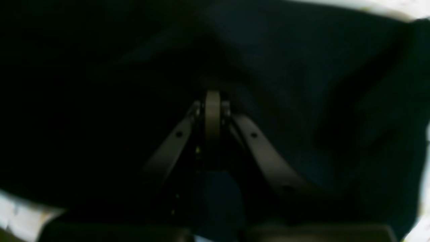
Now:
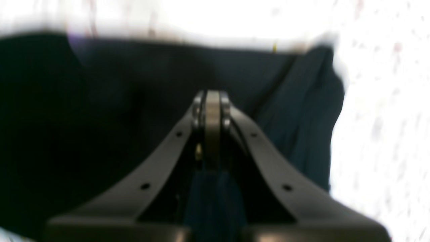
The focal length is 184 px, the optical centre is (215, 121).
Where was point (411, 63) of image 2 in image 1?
out of view
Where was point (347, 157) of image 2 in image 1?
out of view
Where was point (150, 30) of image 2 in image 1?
out of view
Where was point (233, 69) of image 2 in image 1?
[340, 17]
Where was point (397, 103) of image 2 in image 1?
out of view
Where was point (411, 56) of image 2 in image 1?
out of view
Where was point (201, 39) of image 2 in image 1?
out of view
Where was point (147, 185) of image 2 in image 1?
on the gripper
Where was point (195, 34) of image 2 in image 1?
out of view
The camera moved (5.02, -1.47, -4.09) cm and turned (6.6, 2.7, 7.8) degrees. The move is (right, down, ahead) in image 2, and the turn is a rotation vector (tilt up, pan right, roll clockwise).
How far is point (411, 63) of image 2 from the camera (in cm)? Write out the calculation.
In image 1: out of view, so can't triangulate
Depth by eye ≈ 19.2 cm
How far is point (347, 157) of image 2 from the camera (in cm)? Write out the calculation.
In image 1: out of view, so can't triangulate
Depth by eye ≈ 19.7 cm
